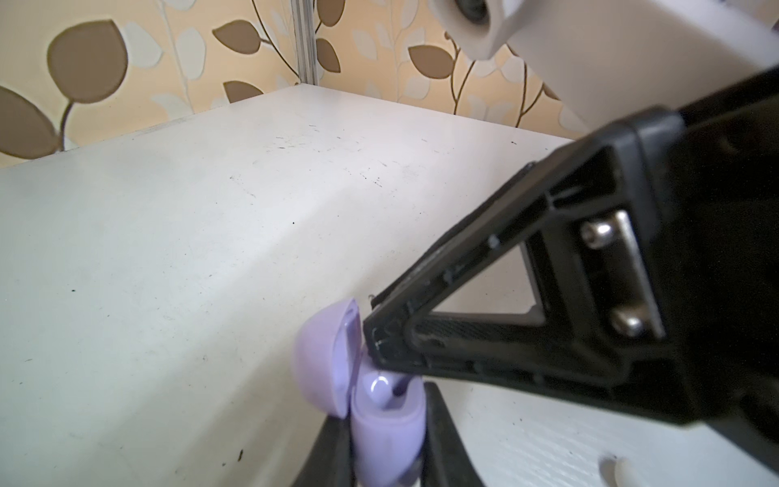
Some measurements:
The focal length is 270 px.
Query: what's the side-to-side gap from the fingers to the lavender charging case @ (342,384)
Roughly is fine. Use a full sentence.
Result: The TCP must translate sideways to align with the lavender charging case @ (342,384), by 14 mm to the left.
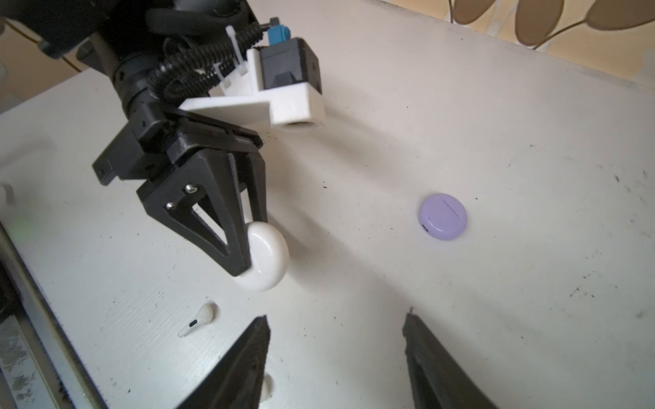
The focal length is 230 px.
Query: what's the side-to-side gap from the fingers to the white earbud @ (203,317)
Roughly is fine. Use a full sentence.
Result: The TCP must translate sideways to align with the white earbud @ (203,317), by 122 mm to the left.
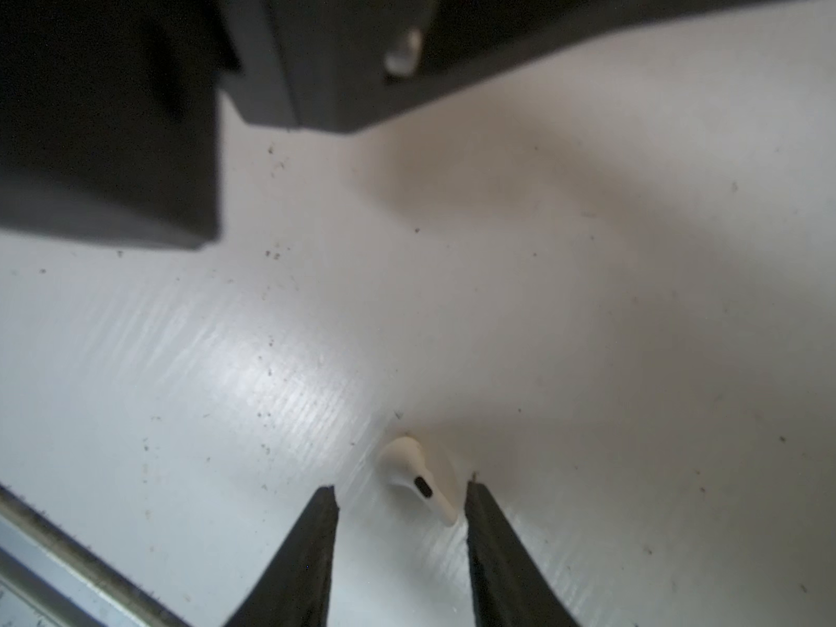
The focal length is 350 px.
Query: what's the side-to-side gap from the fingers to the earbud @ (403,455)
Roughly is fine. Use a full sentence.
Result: The TCP must translate sideways to align with the earbud @ (403,455), by 2 mm to the right.
